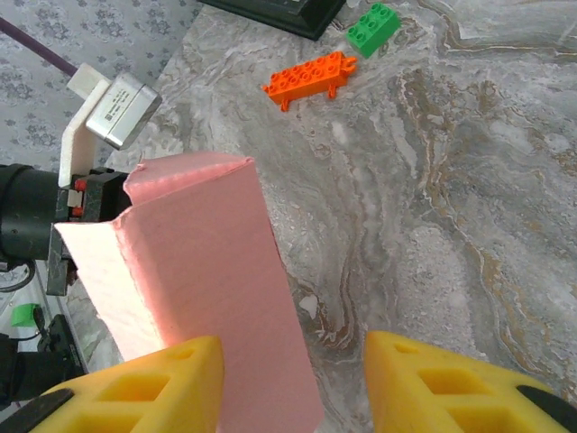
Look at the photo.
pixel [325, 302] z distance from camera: 32 cm
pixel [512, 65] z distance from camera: 29 cm
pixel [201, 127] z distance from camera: 52 cm
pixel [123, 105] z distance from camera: 21 cm
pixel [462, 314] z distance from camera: 26 cm
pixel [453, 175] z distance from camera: 29 cm
